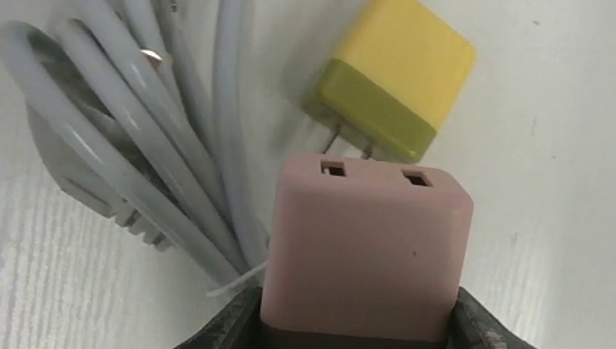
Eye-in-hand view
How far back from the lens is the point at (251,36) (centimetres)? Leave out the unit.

19.8

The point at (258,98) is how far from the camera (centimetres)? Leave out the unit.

19.7

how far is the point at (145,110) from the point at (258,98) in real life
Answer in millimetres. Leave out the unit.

50

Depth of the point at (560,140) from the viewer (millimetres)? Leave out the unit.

223

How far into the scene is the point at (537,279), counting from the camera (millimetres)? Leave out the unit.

218

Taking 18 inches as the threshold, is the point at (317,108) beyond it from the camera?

No.

